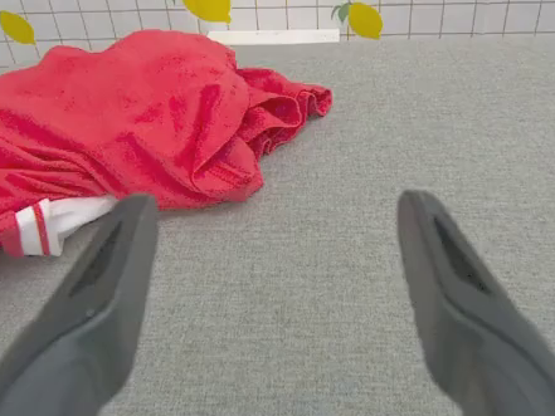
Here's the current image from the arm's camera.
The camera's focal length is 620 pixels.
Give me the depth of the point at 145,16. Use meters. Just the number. 0.971
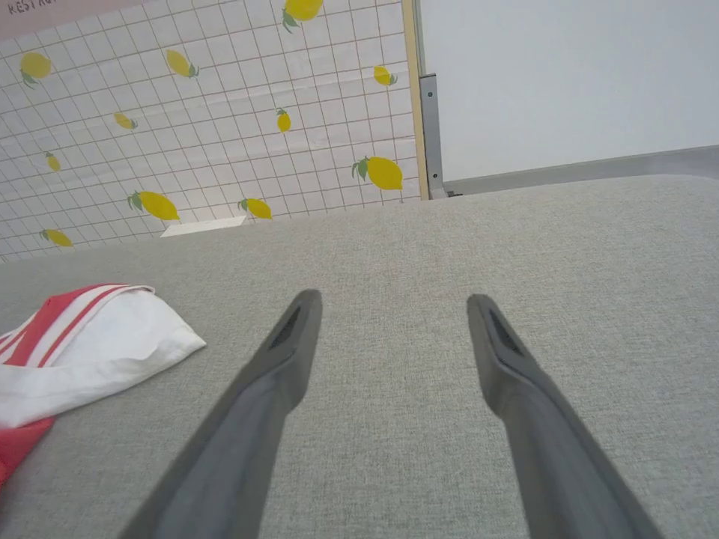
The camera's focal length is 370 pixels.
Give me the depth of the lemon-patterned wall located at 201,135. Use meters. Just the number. 0.842
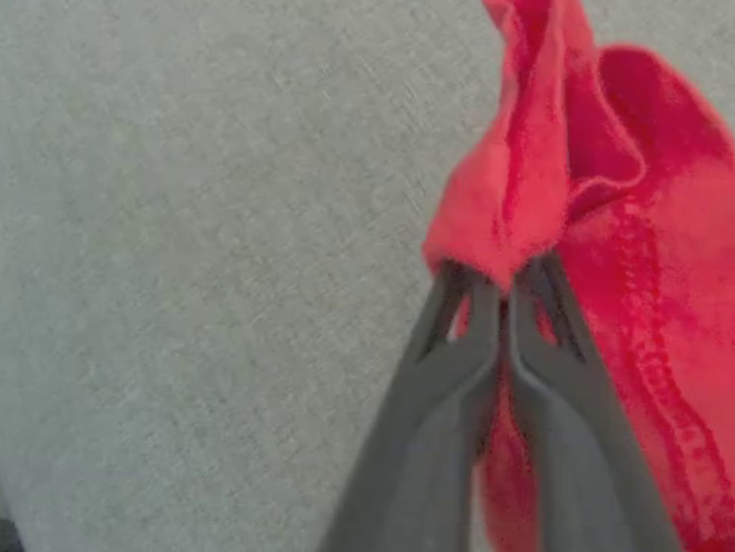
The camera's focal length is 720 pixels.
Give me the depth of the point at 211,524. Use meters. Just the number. 0.213
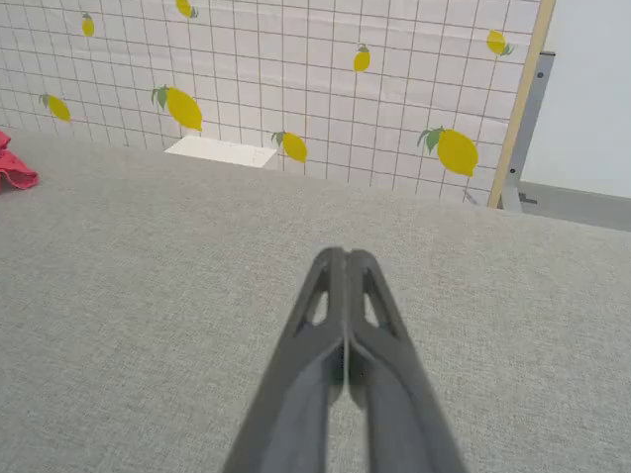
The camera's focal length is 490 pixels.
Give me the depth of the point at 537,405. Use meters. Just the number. 0.265
